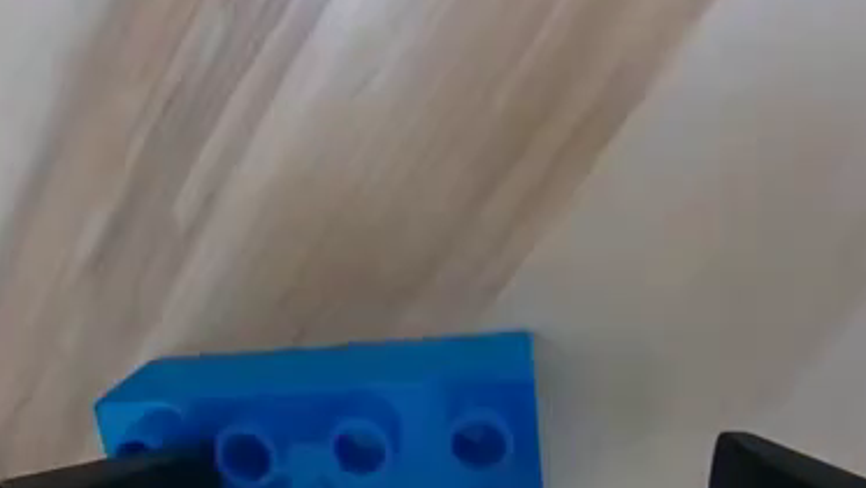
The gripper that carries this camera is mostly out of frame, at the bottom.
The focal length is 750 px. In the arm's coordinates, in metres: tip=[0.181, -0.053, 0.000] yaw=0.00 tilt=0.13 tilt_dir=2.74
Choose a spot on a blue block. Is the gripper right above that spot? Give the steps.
Blue block: pixel (372, 438)
Spot straight below the gripper: (462, 470)
Offset right in the picture ~ -0.013 m
Offset up in the picture ~ 0.005 m
Picture right, in the arm's axes = (cos(yaw), sin(yaw)) = (cos(0.00), sin(0.00)) = (1.000, 0.000)
Picture up, in the arm's axes = (-sin(yaw), cos(yaw)) = (0.000, 1.000)
Move = offset right * picture right + offset up * picture up = -0.013 * (1.000, 0.000) + 0.005 * (0.000, 1.000) = (-0.013, 0.005) m
Target = tip + move = (0.181, -0.053) + (-0.013, 0.005) = (0.168, -0.048) m
Distance to move = sqrt((-0.013)**2 + 0.005**2) = 0.014 m
Lined up (within 0.02 m)? 0.014 < 0.02, so yes
